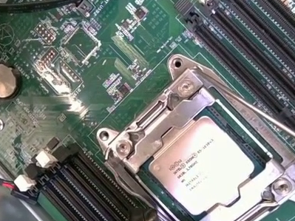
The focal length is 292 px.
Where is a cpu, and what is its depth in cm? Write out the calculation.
Pixel: (203, 173)
Opposite edges: (176, 138), (233, 201)
Size in pixels = √((233 - 176)² + (201 - 138)²) = 85 px
Physical size ≈ 4.4 cm
Depth = focal length · physical size / size in pixels = 292 · 4.4 / 85 = 15.1 cm
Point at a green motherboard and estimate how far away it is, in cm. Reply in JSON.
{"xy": [106, 55], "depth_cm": 16.1}
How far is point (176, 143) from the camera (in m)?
0.152
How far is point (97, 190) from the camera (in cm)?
17.3
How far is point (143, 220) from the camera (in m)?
0.129
